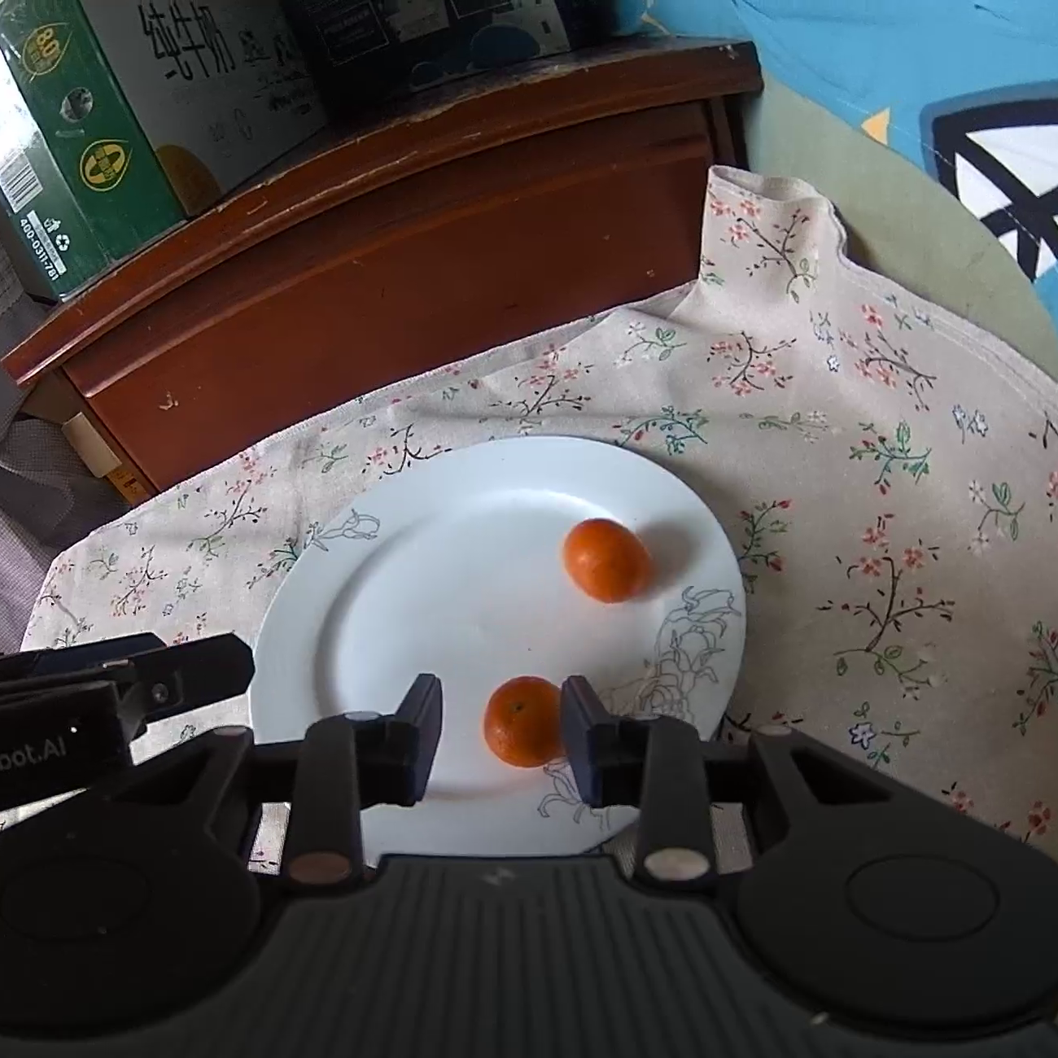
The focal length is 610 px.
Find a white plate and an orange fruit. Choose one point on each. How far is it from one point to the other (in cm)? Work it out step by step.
White plate: at (439, 574), depth ≈ 26.8 cm
Orange fruit: at (521, 718), depth ≈ 18.4 cm
Gap in the image plane ≈ 5.2 cm
Depth gap = 26.8 − 18.4 = 8.4 cm
Straight-line distance = √(gap in the image plane² + depth gap²) = √(5.2² + 8.4²) = 9.9 cm
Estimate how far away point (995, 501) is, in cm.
17.2
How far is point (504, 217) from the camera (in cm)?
29.8
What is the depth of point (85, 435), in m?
0.489
